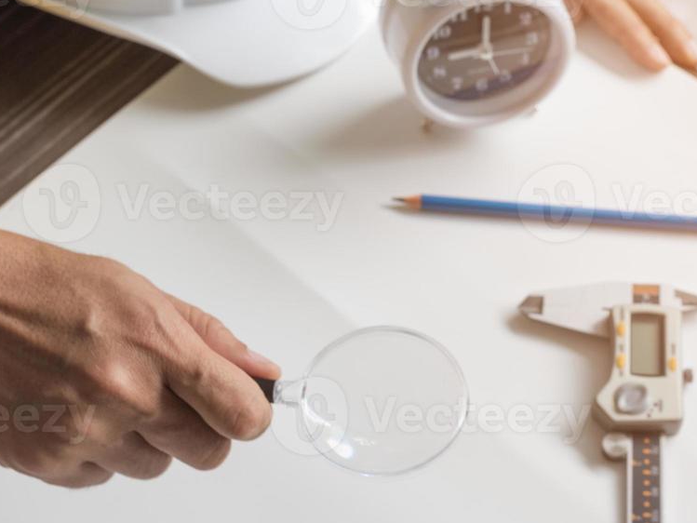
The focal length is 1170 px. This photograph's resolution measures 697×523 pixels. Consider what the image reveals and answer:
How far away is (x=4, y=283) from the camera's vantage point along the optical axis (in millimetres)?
658

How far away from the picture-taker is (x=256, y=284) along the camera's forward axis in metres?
0.85

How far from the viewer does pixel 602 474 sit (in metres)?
0.78

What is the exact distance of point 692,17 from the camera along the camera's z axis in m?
0.96

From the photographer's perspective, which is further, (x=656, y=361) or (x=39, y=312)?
(x=656, y=361)

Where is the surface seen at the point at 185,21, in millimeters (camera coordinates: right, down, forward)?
(-127, -187, 908)

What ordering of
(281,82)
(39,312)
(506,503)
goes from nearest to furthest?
(39,312)
(506,503)
(281,82)

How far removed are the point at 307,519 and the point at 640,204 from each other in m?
0.34

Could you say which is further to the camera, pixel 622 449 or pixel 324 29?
pixel 324 29

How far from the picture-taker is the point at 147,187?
34.9 inches

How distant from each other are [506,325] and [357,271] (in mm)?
114

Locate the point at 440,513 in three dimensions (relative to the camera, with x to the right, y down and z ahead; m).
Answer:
(0.06, 0.17, 0.77)

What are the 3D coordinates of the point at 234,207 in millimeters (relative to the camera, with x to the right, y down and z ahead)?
(-86, -40, 875)

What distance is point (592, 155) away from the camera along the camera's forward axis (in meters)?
0.88

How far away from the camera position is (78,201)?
88 cm

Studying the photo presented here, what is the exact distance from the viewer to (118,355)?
653 mm

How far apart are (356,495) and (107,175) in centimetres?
31

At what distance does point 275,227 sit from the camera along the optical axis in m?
0.87

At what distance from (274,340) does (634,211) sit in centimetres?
28

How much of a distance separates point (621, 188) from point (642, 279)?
0.08m

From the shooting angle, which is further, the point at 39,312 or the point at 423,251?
the point at 423,251

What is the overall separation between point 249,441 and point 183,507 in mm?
63

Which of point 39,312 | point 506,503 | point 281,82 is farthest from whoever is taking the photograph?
point 281,82
